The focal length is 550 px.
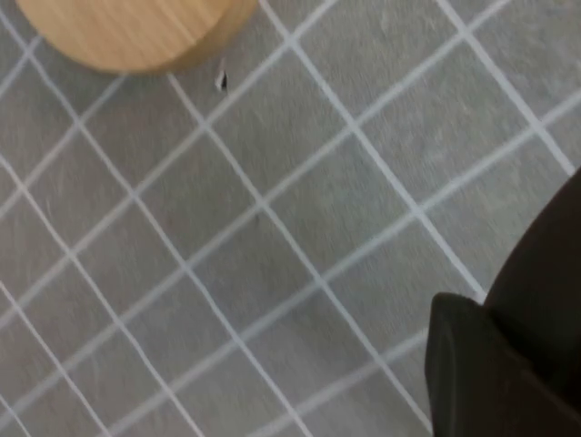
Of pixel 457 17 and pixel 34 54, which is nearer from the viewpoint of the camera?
pixel 457 17

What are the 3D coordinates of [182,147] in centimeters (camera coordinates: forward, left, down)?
(23.3, 4.6, -3.0)

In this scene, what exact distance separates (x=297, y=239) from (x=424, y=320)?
57 millimetres

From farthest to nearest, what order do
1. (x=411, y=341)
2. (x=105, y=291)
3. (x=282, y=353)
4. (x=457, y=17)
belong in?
(x=105, y=291) → (x=282, y=353) → (x=411, y=341) → (x=457, y=17)

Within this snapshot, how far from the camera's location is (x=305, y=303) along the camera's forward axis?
0.23 metres

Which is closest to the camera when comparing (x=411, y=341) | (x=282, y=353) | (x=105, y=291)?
(x=411, y=341)

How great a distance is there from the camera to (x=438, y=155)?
0.20m

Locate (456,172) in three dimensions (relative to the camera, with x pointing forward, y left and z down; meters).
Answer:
(0.197, -0.059, -0.016)

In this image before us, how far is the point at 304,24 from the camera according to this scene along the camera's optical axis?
0.21m

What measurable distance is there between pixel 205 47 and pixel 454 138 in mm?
99

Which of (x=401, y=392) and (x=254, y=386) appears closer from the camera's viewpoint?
(x=401, y=392)

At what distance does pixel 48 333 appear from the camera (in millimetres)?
275

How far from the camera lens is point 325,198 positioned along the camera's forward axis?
0.21m

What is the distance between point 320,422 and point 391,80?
5.52 inches

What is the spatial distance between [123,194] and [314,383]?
0.12 m

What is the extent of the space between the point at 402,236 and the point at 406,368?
5.2cm

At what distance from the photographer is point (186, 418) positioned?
0.832 feet

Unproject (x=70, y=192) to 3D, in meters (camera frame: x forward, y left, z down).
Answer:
(0.257, 0.102, -0.012)

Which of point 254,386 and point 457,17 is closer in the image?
point 457,17

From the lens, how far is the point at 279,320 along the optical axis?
0.23 m

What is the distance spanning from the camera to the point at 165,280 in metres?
0.25

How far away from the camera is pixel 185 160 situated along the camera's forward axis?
0.767ft
